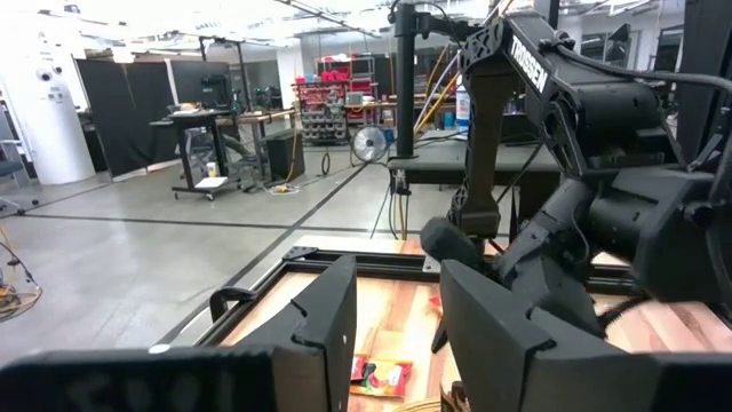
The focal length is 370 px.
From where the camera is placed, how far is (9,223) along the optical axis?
11.391 ft

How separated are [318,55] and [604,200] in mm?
5432

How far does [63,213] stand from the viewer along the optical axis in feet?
12.114

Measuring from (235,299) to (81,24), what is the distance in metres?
5.765

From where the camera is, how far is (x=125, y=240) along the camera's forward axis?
295.7 cm

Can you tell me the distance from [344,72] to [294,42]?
2.768 ft

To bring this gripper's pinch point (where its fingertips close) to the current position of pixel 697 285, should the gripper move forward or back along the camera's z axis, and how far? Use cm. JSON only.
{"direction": "forward", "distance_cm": 10.2}

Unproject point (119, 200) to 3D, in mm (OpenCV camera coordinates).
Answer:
(-2711, -89, 3986)

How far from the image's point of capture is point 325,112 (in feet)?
16.755

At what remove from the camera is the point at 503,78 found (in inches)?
18.82

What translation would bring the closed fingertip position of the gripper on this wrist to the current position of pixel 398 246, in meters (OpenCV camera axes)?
(0.053, 0.062, 0.695)

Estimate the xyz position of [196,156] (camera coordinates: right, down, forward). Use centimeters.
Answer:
(-189.1, -57.7, 403.0)

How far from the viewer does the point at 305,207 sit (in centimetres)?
344.1

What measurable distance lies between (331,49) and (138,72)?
7.987 feet

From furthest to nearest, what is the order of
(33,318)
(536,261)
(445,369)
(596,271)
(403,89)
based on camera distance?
(33,318) > (403,89) > (596,271) > (445,369) > (536,261)

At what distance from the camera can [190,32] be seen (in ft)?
16.062

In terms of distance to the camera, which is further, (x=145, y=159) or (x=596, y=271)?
(x=145, y=159)

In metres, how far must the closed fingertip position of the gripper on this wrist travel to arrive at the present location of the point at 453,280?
0.020

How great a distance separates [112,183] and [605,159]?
5589 mm

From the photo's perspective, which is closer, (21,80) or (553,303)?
(553,303)

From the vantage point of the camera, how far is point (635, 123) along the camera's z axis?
264mm

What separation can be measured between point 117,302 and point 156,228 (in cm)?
118.3

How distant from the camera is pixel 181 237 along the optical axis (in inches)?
116.62

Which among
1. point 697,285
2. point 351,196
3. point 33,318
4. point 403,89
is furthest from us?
point 351,196

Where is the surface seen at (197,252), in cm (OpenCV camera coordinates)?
(-125.5, 31.6, 269.4)

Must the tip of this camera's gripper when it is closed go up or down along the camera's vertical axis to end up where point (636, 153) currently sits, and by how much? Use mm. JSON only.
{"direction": "up", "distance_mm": 58}

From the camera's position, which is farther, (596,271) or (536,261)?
(596,271)
